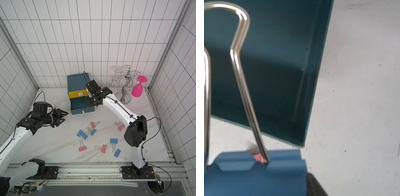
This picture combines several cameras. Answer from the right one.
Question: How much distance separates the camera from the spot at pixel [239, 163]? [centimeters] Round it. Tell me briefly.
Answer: Maybe 8 cm.

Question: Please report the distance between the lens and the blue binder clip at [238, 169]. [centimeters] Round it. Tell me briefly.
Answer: Roughly 8 cm.

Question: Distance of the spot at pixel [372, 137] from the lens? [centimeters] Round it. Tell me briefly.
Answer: Roughly 31 cm.

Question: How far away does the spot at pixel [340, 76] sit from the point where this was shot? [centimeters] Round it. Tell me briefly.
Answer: Roughly 30 cm from the viewpoint.

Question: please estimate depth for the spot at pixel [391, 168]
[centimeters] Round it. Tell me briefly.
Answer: Close to 31 cm.

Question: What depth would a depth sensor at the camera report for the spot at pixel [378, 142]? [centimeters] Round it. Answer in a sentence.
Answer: I'd estimate 31 cm.

